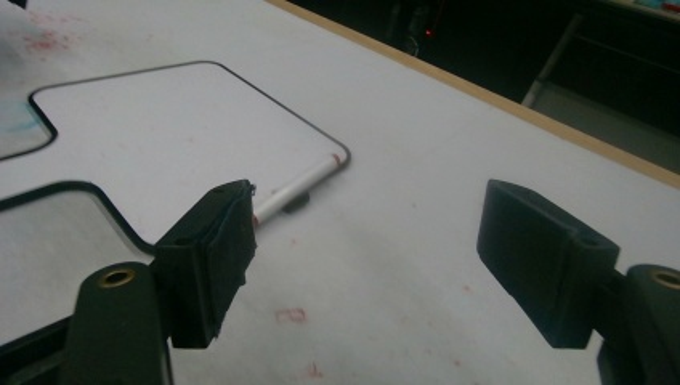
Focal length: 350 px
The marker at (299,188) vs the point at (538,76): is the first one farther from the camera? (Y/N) N
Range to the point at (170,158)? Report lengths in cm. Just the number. 23
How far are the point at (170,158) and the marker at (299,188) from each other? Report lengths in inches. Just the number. 4
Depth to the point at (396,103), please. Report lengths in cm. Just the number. 36
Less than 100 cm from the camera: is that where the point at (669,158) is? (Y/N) N
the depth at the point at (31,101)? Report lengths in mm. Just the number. 253
